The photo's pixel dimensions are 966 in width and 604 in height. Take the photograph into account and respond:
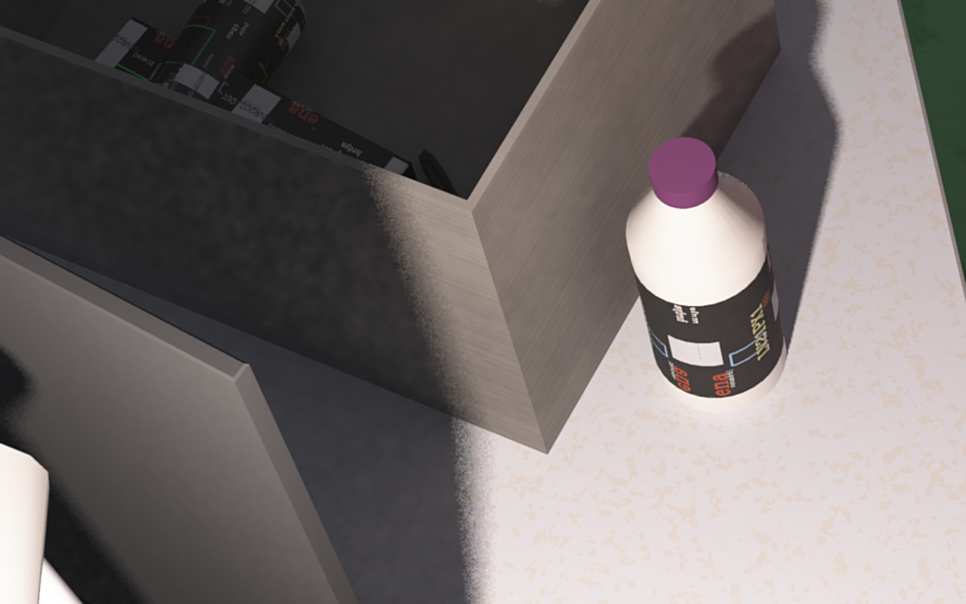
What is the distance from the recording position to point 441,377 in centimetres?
153.6

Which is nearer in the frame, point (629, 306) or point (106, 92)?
point (106, 92)

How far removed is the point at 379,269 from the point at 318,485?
0.15 m

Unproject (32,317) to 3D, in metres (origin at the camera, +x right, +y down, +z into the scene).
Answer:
(-0.156, 0.005, 1.103)

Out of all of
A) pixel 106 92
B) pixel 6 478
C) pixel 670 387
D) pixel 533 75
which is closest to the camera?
pixel 6 478

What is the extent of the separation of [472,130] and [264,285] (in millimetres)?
165

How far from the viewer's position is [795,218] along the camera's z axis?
5.237ft

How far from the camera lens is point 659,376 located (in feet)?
5.12

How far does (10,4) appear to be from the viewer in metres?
1.69

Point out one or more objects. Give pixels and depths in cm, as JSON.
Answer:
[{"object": "bottle", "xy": [706, 281], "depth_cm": 144.4}]

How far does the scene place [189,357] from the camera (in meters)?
1.04

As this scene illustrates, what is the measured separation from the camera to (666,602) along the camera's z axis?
1.50 metres

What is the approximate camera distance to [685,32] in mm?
1519

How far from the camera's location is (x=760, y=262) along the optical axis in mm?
1461

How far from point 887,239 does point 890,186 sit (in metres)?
0.03

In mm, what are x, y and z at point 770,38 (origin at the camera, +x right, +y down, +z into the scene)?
(147, -135, 1630)

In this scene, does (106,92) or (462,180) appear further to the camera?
(462,180)

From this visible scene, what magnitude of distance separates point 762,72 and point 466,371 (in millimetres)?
247
